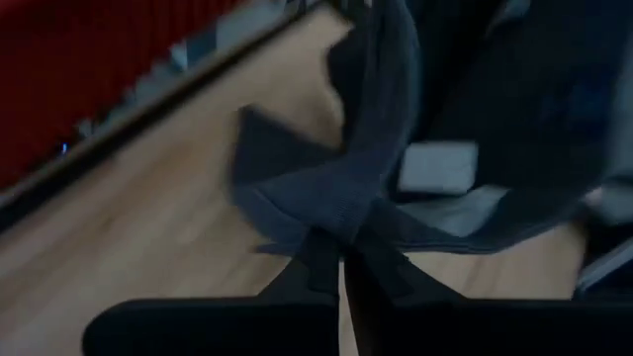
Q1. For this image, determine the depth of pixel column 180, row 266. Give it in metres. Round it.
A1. It's 0.41 m away.

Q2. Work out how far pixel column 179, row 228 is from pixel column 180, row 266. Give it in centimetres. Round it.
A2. Approximately 5 cm.

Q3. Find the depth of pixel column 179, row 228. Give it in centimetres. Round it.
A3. It's about 42 cm away.

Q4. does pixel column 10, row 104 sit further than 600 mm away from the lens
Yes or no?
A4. No.

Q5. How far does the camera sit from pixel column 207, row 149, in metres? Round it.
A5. Roughly 0.47 m from the viewpoint.

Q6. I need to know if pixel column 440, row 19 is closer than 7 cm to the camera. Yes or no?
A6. No.

